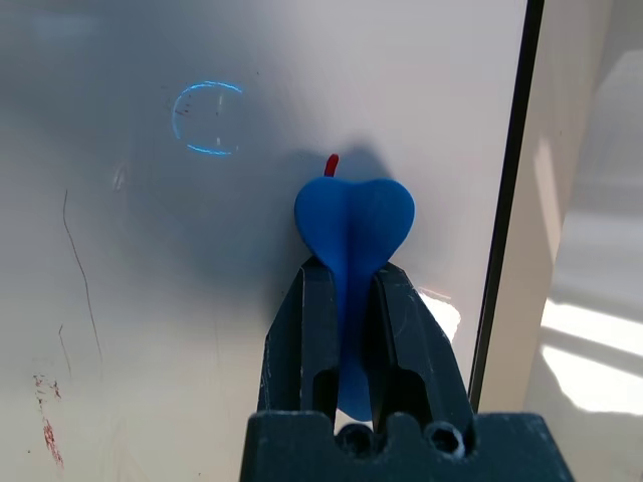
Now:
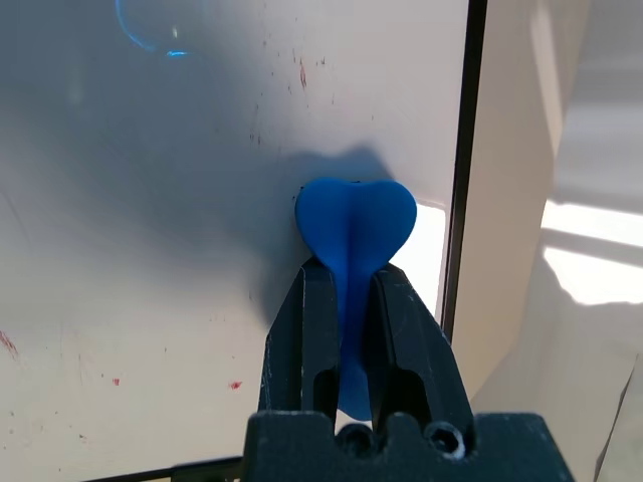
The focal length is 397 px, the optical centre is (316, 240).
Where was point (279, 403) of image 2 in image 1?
on the gripper
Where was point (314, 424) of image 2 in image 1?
on the gripper
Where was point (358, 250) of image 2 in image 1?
moved
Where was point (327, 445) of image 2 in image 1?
on the gripper
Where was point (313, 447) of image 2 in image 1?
on the gripper
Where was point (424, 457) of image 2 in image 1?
on the gripper
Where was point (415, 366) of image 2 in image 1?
on the gripper
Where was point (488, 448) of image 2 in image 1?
on the gripper
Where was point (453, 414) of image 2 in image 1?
on the gripper
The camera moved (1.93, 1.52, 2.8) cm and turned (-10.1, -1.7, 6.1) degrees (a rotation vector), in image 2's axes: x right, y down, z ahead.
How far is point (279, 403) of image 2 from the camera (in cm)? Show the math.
In image 1: it moves with the camera, so can't triangulate
Depth ≈ 7.2 cm
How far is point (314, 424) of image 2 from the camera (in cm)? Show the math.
In image 1: it moves with the camera, so can't triangulate
Depth ≈ 6.1 cm
